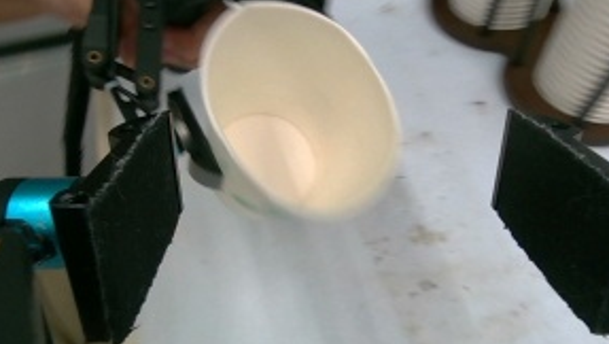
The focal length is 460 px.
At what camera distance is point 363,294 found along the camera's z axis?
10.17 inches

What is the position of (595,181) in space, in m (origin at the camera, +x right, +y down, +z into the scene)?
(0.050, 0.002, 0.080)

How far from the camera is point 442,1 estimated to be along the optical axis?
38.3cm

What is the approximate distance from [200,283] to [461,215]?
0.161 meters

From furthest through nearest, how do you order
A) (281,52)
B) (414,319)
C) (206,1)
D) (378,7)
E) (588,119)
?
(378,7), (588,119), (414,319), (206,1), (281,52)

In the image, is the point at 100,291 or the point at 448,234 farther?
the point at 448,234

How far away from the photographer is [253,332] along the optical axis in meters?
0.251

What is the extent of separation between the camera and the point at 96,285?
7.3 centimetres

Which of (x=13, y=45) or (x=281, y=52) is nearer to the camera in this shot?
(x=281, y=52)

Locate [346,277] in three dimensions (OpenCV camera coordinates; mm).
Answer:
(24, 60, 264)

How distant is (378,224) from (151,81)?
16.0 centimetres

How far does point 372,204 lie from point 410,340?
0.084 meters

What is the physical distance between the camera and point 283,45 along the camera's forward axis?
0.585 feet

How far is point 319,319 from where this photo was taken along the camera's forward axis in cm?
25.2

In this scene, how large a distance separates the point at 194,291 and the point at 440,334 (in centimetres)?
13.7

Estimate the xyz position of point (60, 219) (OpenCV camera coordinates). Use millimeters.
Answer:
(-37, 7, 70)

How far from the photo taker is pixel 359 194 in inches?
6.81

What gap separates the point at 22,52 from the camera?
1.364 meters

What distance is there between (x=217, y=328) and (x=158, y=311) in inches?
1.44

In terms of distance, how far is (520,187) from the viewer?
102mm

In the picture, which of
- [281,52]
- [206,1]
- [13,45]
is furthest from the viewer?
[13,45]

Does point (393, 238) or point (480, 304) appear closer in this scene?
point (480, 304)

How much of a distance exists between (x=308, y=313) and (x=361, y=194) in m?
0.109
